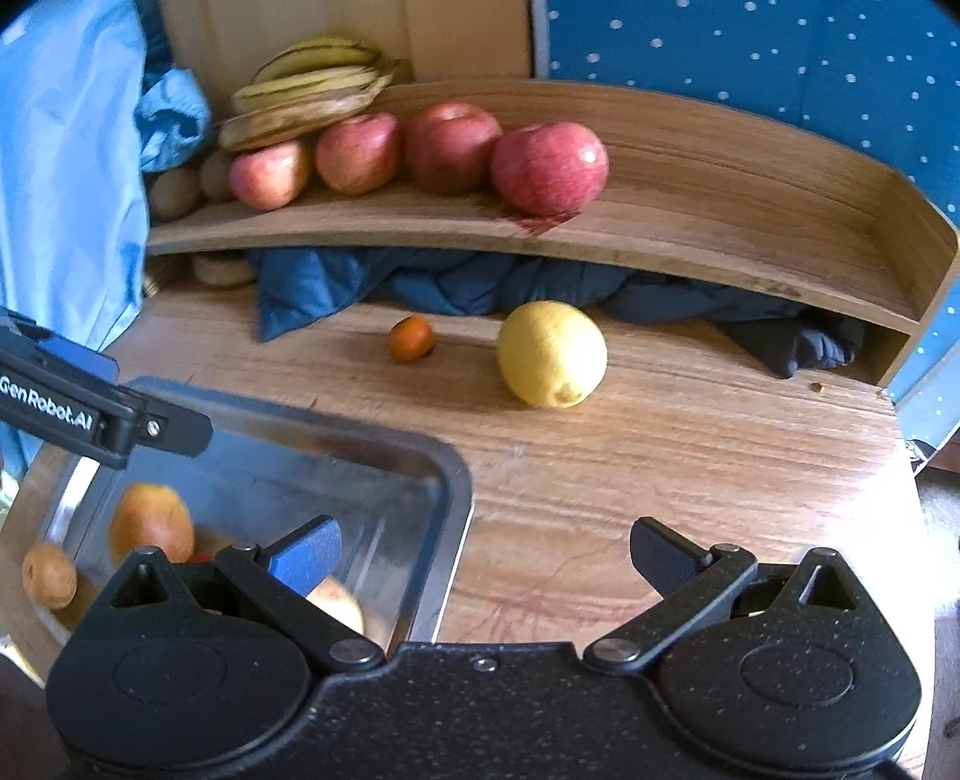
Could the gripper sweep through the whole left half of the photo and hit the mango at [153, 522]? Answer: yes
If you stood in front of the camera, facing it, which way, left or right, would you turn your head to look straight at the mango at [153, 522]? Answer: right
